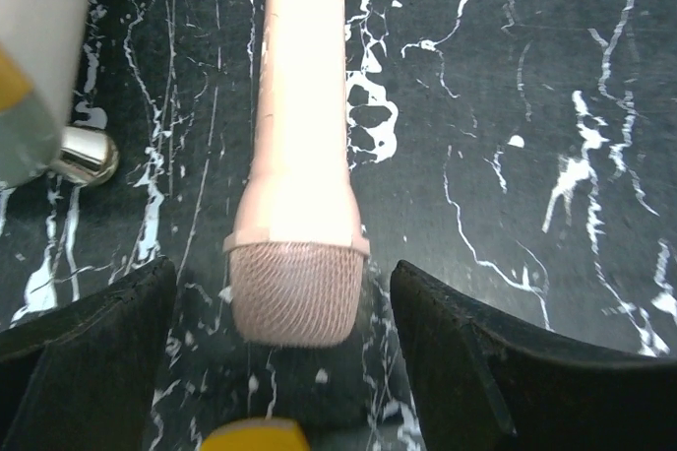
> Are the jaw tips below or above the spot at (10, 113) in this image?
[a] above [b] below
b
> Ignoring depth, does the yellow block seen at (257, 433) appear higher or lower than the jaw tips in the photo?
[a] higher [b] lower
b
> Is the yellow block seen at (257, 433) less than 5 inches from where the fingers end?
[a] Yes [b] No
a
